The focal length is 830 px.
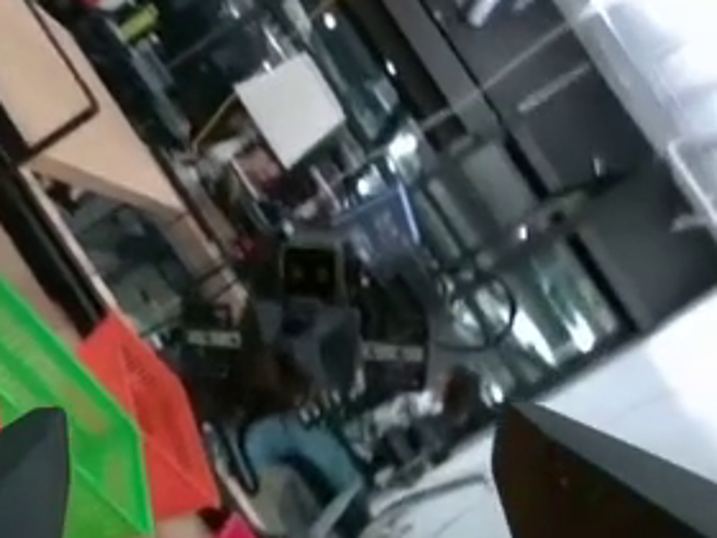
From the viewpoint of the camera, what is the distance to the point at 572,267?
462.9 centimetres

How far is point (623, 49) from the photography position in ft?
14.027

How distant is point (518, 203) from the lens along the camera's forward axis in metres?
4.582

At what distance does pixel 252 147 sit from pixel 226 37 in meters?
2.026

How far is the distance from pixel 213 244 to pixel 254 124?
1.214 ft

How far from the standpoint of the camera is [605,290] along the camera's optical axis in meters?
4.660

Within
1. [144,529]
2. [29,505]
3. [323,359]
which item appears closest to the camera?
[29,505]

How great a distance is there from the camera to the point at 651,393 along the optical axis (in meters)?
4.659

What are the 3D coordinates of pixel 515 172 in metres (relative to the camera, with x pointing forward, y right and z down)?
(4.580, 0.791, -0.499)

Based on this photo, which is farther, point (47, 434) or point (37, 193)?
point (37, 193)

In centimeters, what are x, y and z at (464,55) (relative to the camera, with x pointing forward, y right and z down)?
(450.4, 52.1, -110.5)

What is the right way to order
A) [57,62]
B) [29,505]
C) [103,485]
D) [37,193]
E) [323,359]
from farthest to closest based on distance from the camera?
1. [37,193]
2. [323,359]
3. [103,485]
4. [57,62]
5. [29,505]

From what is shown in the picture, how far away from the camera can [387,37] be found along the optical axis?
14.578 ft

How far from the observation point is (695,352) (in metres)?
4.628

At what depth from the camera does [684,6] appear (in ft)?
12.391

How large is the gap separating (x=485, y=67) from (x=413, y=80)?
1.212 feet

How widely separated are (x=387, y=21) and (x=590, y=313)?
1862 millimetres

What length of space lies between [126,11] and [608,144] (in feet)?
8.543

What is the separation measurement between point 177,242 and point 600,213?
116.52 inches

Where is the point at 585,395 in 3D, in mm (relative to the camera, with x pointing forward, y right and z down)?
(4610, 1154, 669)

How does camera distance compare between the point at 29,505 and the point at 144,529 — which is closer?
the point at 29,505

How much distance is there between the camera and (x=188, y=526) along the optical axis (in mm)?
715

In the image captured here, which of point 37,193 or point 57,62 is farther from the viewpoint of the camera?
point 37,193
